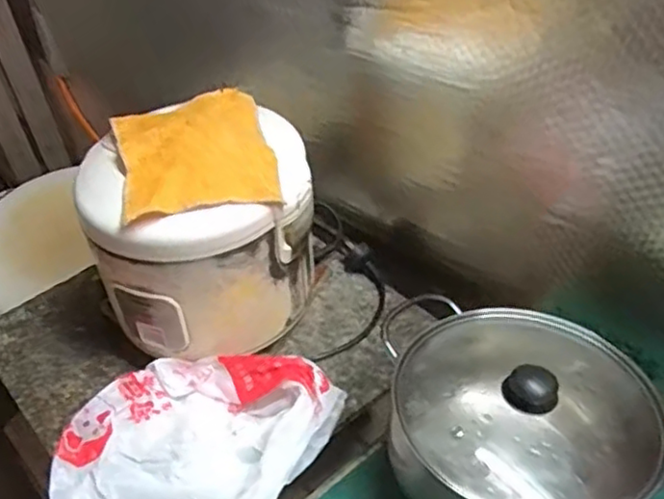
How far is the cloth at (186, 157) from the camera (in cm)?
69.3
